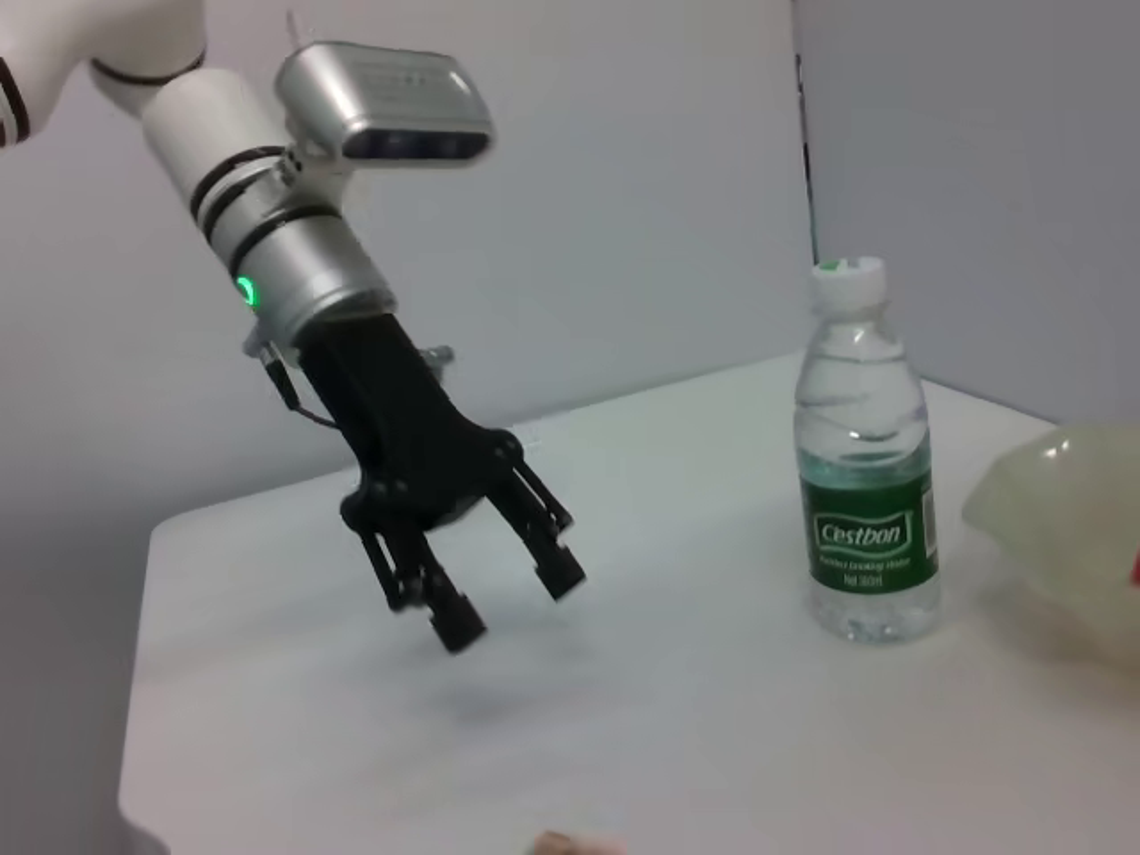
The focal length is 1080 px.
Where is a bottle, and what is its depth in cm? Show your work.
Location: (861, 405)
Edges: (846, 261), (881, 642)
Apparent span = √((881 − 846)² + (642 − 261)²) = 383 px
Physical span ≈ 18.2 cm
Distance from the camera = focal length × physical span / apparent span = 1080 × 18.2 / 383 = 51.3 cm
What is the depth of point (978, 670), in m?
0.481
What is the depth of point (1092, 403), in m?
0.692
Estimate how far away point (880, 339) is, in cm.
47.2
